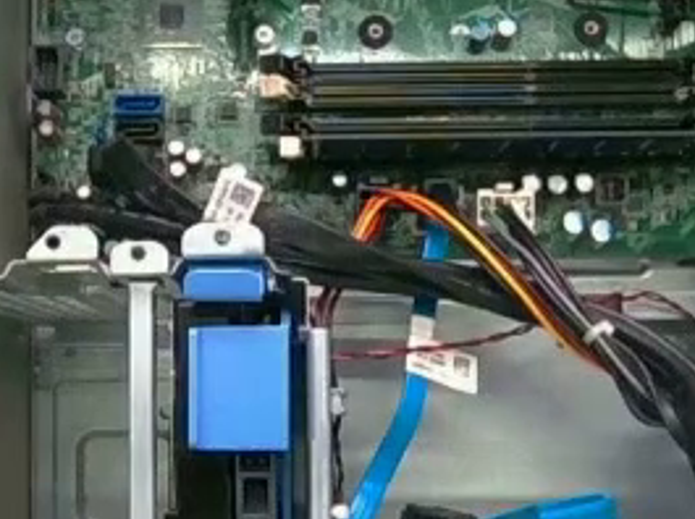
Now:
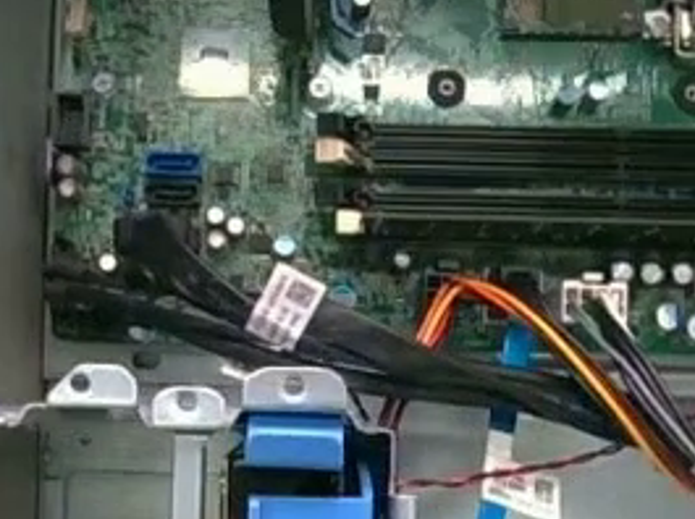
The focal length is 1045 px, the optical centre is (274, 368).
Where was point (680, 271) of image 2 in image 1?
[582, 180]
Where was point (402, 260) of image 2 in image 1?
[339, 181]
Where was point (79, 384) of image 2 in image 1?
[52, 243]
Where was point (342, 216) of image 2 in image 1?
[284, 142]
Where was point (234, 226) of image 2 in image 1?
[193, 157]
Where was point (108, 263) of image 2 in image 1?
[84, 193]
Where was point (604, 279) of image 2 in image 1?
[514, 188]
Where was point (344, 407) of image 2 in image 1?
[263, 254]
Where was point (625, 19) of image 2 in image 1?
out of view
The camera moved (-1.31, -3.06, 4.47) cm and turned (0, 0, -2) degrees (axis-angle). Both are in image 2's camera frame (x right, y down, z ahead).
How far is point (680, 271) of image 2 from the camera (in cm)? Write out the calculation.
Same point in image 1: (582, 180)
Lens distortion: small
With the camera's turn undone = (582, 180) rotated by (0, 0, 2) degrees = (588, 191)
Parallax in x = 588 - 680 = -92 px
Pixels from centre = 588 - 274 = 314 px
Depth = (focal length * move right - pixels from centre * move ahead) / parallax = (1045 * (-1.31) - 314 * 4.47) / (-92) = (-1368.95 - 1403.58) / (-92) = -2772.53 / (-92) = 30.1 cm
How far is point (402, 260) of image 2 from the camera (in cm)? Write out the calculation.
Same point in image 1: (339, 181)
Lens distortion: small
With the camera's turn undone = (339, 181) rotated by (0, 0, 2) degrees = (345, 183)
Parallax in y = 183 - 260 = -77 px
Pixels from centre = 183 - 368 = -185 px
Depth = (focal length * move down - pixels from centre * move ahead) / parallax = (1045 * (-3.06) - (-185) * 4.47) / (-77) = (-3197.7 - (-826.95)) / (-77) = -2370.75 / (-77) = 30.8 cm
